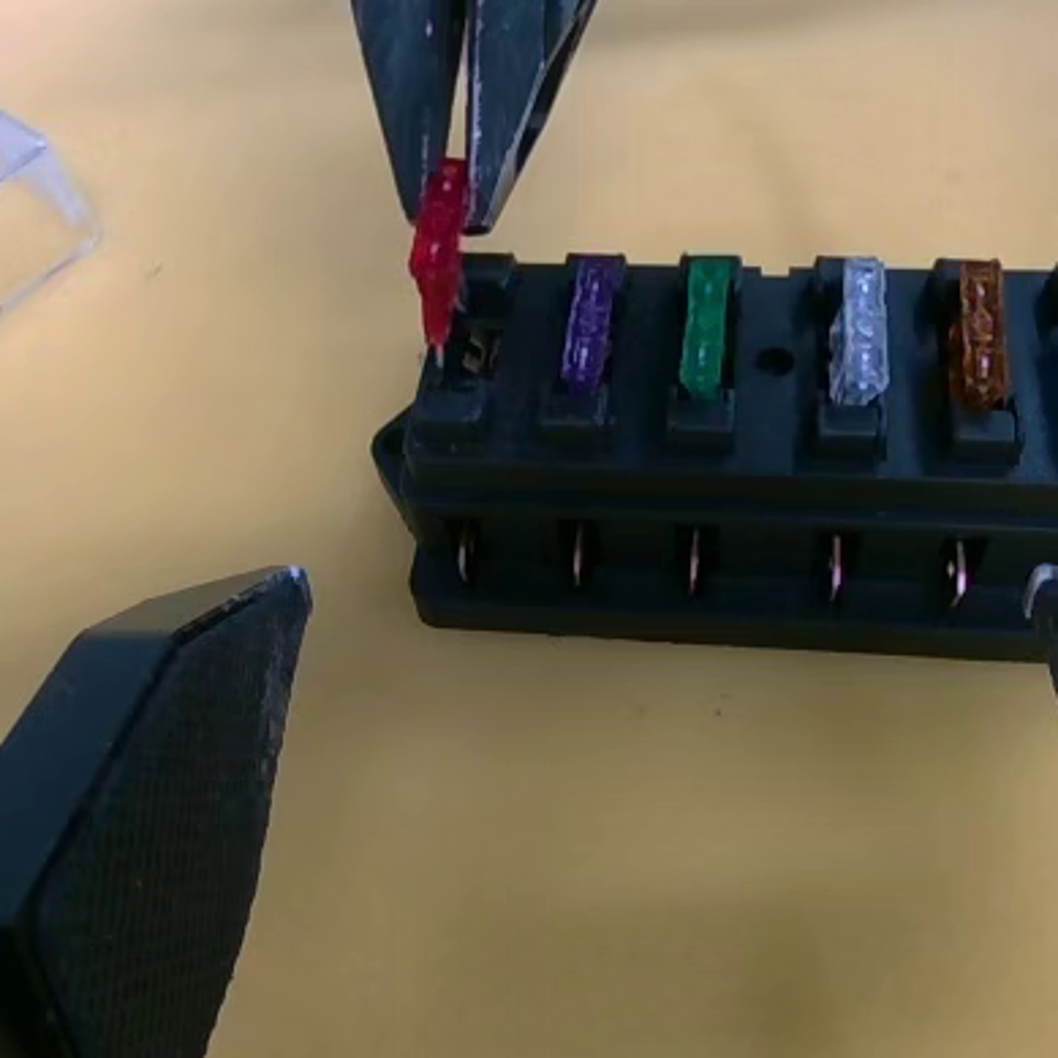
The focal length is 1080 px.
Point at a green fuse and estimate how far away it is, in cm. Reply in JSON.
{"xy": [711, 273], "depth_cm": 13.5}
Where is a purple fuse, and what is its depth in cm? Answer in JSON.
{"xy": [596, 273], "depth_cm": 13.6}
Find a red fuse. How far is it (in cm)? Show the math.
Location: (444, 208)
Edge pixels: (427, 339), (447, 158)
Size in pixels = √((447 − 427)² + (339 − 158)²) = 182 px
Physical size ≈ 2.0 cm
Distance = focal length × physical size / size in pixels = 1080 × 2.0 / 182 = 11.9 cm
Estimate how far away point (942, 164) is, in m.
0.188
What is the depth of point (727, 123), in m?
0.198
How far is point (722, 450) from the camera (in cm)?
12.5
